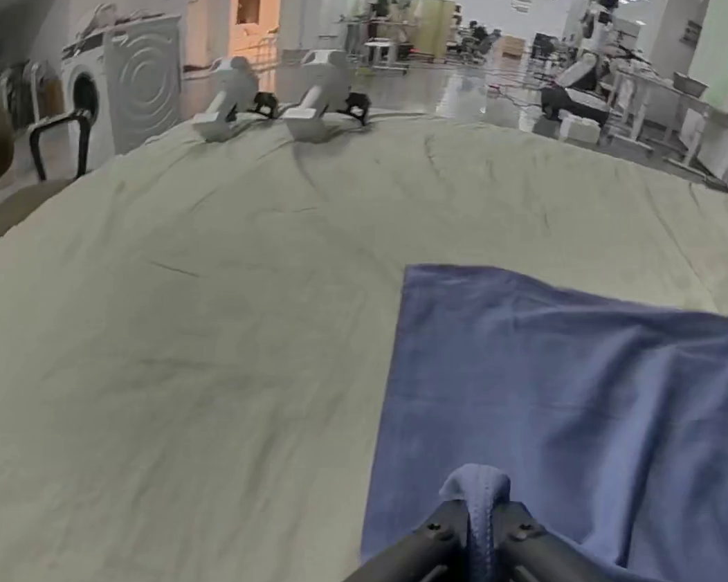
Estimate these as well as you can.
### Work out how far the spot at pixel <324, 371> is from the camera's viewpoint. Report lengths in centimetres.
27.7

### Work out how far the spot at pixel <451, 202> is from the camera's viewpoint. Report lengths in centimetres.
50.0

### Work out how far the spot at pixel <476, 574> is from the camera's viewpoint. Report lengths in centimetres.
7.7

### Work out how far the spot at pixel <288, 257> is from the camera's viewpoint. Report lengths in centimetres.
39.6

